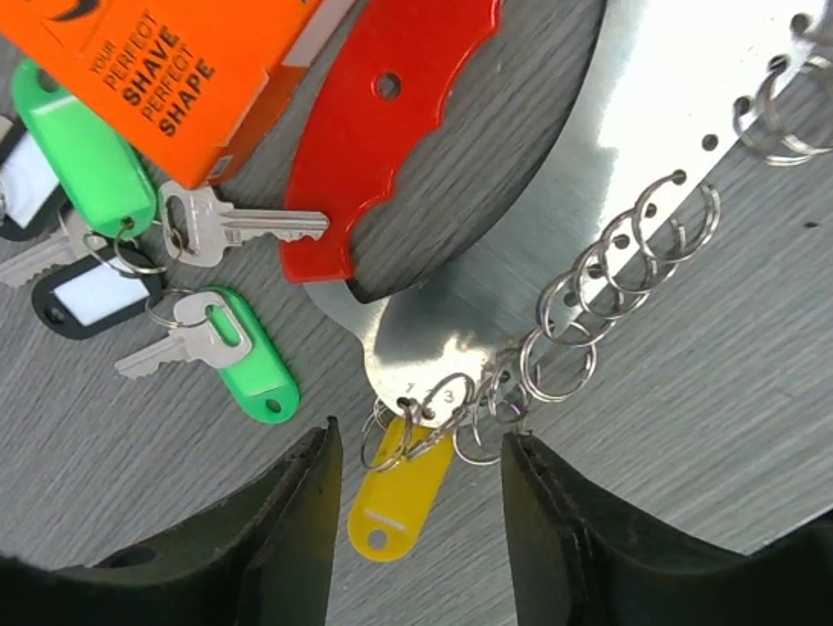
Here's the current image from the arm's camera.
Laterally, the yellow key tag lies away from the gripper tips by 0.010 m left.
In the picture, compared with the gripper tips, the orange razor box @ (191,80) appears higher.
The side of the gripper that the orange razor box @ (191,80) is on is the left.
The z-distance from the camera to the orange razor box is 0.130 m.
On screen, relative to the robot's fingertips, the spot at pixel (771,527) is lower.
